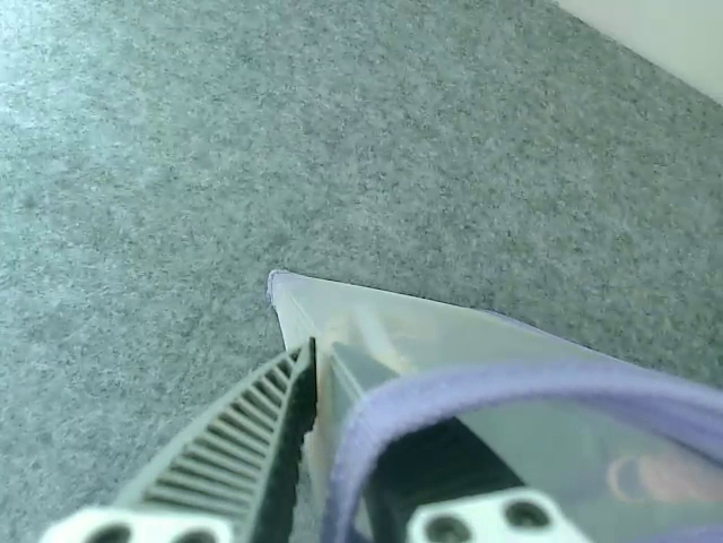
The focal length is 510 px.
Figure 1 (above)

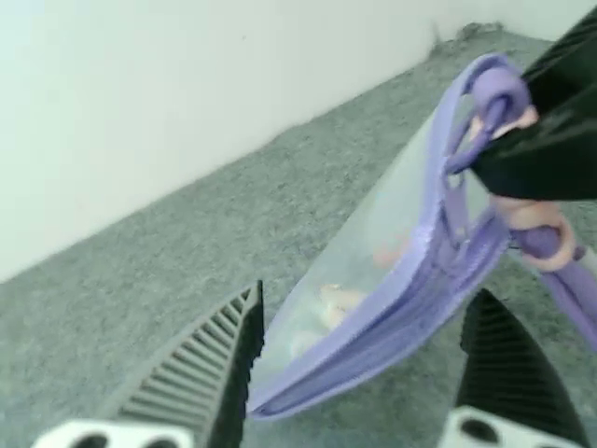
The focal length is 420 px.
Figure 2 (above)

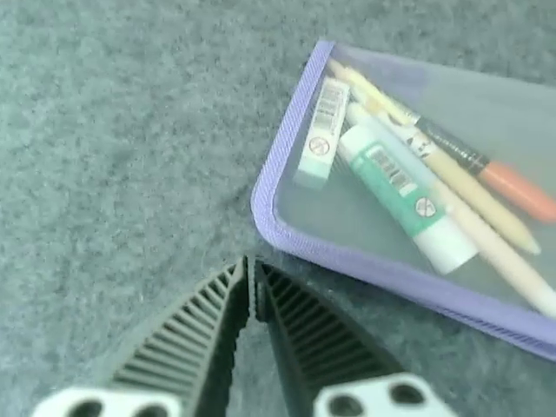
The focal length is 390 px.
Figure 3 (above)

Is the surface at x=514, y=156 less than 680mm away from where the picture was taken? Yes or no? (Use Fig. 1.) yes
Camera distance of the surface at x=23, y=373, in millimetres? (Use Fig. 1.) 238
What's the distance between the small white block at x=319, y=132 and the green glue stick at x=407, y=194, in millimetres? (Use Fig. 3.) 56
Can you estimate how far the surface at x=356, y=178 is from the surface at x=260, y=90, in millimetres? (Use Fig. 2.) 166
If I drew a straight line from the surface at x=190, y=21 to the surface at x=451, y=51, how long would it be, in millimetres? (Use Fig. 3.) 161
